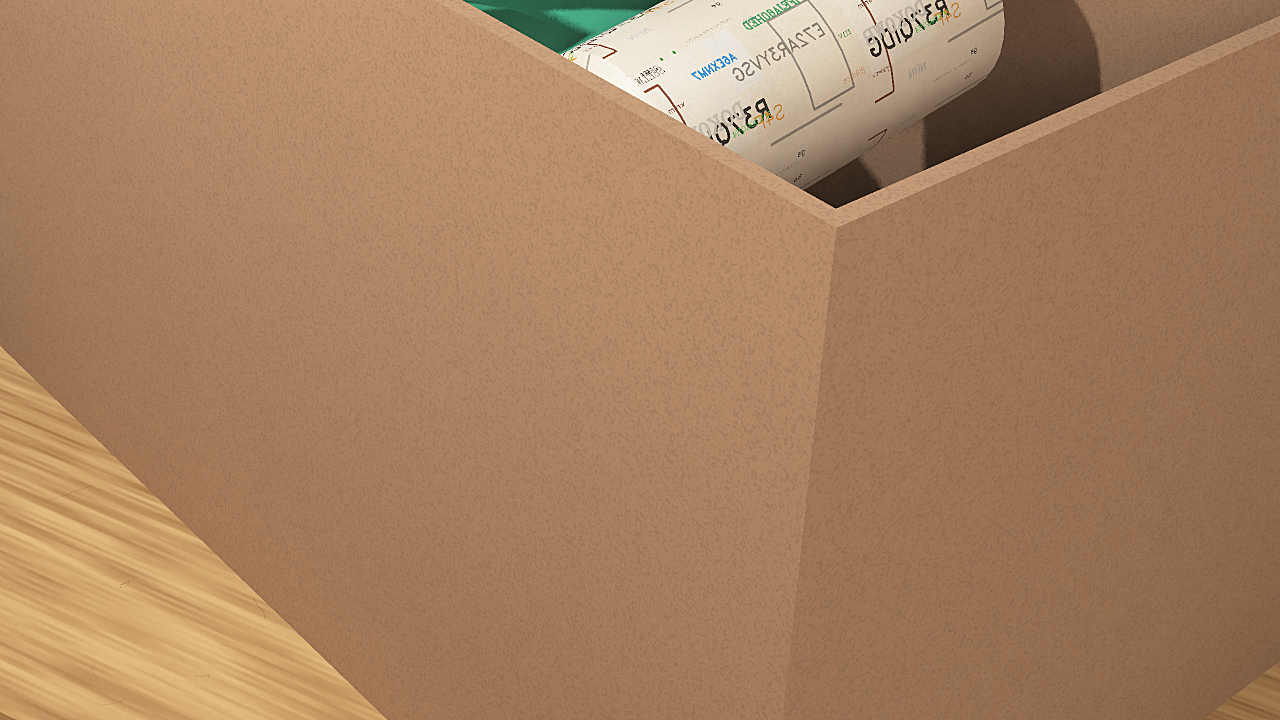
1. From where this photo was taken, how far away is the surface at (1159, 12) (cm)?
57.2 centimetres
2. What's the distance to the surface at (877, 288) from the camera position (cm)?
33.9 centimetres
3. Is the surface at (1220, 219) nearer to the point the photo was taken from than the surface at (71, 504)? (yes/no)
Yes
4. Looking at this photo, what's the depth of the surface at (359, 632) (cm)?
52.6 centimetres
